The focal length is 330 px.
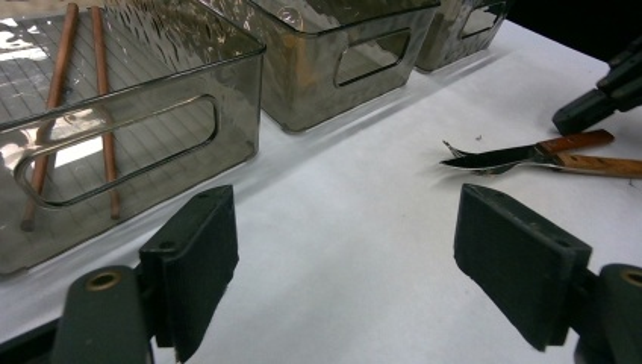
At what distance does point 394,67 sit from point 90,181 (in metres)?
0.24

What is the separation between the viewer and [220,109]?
17.2 centimetres

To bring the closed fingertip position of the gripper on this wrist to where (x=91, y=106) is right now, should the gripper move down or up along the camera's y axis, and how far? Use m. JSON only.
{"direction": "up", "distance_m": 0.036}

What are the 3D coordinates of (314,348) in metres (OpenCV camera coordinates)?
(-0.003, 0.075, 0.149)

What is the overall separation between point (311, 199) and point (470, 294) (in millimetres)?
106

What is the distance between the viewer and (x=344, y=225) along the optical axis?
0.20 m

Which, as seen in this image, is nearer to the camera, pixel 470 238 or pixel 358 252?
pixel 470 238

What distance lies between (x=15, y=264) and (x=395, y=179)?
21.0cm

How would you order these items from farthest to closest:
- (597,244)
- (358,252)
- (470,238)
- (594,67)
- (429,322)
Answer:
(594,67) > (597,244) > (358,252) > (429,322) > (470,238)

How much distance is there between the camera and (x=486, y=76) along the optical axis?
1.196 ft

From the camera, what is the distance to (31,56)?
25.5cm

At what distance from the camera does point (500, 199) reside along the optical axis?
0.288 ft

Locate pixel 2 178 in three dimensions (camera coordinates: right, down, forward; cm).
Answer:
(-11.5, -0.2, 11.8)

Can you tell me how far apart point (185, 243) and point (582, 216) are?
0.28 meters

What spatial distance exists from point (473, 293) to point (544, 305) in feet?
0.40

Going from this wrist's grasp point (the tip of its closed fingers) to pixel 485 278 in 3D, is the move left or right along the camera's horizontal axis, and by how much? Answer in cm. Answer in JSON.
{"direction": "right", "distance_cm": 3.5}

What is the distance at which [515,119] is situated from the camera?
0.31 metres

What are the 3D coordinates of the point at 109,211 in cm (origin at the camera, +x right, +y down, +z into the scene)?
(-10.4, 1.4, 16.1)

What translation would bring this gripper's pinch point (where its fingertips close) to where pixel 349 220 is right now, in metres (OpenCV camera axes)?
(0.008, 0.016, 0.088)

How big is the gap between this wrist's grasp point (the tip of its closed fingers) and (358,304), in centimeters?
7.7

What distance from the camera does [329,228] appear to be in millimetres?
195

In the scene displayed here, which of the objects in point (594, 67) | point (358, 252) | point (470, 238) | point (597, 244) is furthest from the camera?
point (594, 67)

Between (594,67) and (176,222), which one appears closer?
(176,222)

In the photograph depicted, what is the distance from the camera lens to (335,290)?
170mm

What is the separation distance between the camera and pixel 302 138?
0.802 feet

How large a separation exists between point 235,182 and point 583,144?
0.973 ft

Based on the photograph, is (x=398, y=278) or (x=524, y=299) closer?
(x=524, y=299)
